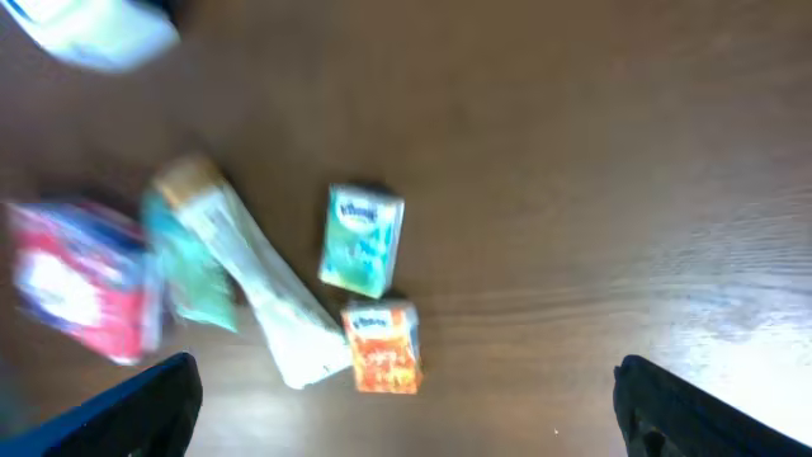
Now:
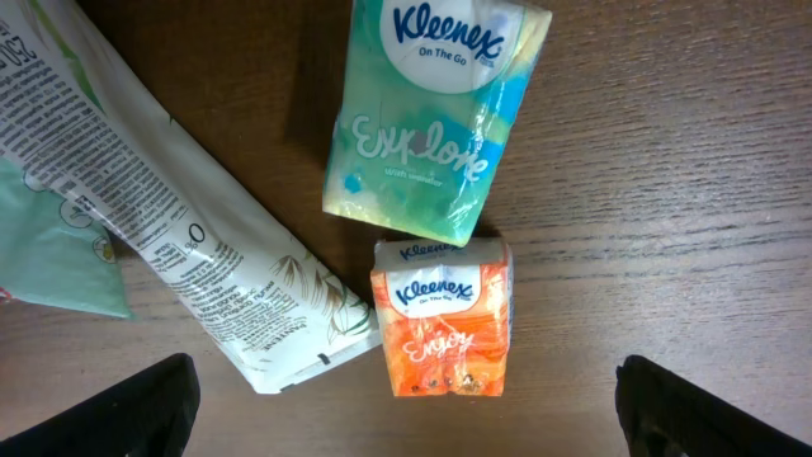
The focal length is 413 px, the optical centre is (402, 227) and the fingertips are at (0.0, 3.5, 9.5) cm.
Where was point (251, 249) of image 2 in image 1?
[291, 296]
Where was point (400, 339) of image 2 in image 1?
[357, 350]
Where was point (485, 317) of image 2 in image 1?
[397, 341]
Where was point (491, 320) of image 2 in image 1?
[401, 343]
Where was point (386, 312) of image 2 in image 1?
[349, 334]
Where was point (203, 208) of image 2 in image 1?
[273, 277]
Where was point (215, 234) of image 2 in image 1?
[277, 289]
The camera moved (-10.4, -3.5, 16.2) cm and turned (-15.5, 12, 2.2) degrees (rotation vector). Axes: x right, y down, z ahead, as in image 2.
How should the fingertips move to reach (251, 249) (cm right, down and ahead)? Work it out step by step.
In image 1: (291, 296)
Lens distortion: small
With the camera's turn undone = (291, 296) rotated by (15.5, -12, -2.2) degrees = (193, 190)
Disparity in y = 190 − 249 = -59 px
Pixels from centre = 190 − 227 = -37 px
Depth = (focal length × move down − pixels from centre × move ahead) / disparity = (413 × (-3.5) − (-37) × 16.2) / (-59) = (-1445.5 − (-599.4)) / (-59) = -846.1 / (-59) = 14.3 cm
Right of the camera = (x − centre x) × depth / focal length = (251 − 402) × 14.3 / 413 = -5.2 cm
Down from the camera = (y − centre y) × depth / focal length = (249 − 227) × 14.3 / 413 = 0.8 cm
Offset = (right, down, depth) − fingertips = (-5.2, 0.8, 14.3) − (0.0, 3.5, 9.5) = (-5.2, -2.7, 4.8) cm
Between the fingers? no
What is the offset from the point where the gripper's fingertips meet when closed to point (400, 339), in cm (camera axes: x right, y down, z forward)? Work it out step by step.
In image 1: (357, 350)
Lens distortion: small
With the camera's turn undone = (357, 350) rotated by (15.5, -12, -2.2) degrees = (272, 241)
Disparity in x = 272 − 400 = -128 px
Pixels from centre = 272 − 402 = -130 px
Depth = (focal length × move right − pixels from centre × move ahead) / disparity = (413 × (-10.4) − (-130) × 16.2) / (-128) = (-4295.2 − (-2106)) / (-128) = -2189.2 / (-128) = 17.1 cm
Right of the camera = (x − centre x) × depth / focal length = (400 − 402) × 17.1 / 413 = -0.1 cm
Down from the camera = (y − centre y) × depth / focal length = (339 − 227) × 17.1 / 413 = 4.6 cm
Offset = (right, down, depth) − fingertips = (-0.1, 4.6, 17.1) − (0.0, 3.5, 9.5) = (-0.1, 1.1, 7.6) cm
Between the fingers? no
